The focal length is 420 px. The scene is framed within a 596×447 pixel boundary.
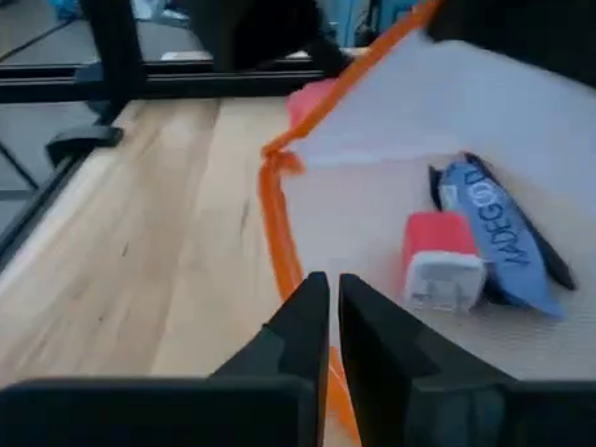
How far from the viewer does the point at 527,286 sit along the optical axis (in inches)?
7.98

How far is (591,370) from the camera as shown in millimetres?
184

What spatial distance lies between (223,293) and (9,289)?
4.46 inches

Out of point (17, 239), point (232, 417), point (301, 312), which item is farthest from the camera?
point (17, 239)

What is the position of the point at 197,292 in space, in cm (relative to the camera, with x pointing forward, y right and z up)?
(21.6, -5.2, -3.5)

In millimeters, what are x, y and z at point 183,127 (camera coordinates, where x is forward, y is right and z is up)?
(390, -107, 90)

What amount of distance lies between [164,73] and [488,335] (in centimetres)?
41.4

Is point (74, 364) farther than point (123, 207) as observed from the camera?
No

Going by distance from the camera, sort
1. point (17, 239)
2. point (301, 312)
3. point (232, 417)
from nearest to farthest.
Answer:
point (232, 417) < point (301, 312) < point (17, 239)

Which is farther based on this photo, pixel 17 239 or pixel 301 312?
pixel 17 239

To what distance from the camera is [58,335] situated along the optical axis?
0.194m

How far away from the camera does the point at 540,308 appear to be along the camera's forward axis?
7.81 inches

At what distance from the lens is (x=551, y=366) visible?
186 mm

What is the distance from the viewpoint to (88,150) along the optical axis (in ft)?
1.183

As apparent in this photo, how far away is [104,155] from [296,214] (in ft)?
0.598

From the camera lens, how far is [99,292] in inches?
8.53

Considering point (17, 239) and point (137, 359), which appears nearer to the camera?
point (137, 359)

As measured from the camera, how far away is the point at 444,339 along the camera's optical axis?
7.0 centimetres

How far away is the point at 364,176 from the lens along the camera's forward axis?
1.021 feet

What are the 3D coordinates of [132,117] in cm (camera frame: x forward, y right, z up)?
(41.1, -16.2, 10.4)

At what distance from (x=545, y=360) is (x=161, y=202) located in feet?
0.789

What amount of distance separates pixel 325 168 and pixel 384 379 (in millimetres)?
260

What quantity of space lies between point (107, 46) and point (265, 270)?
32.8 cm
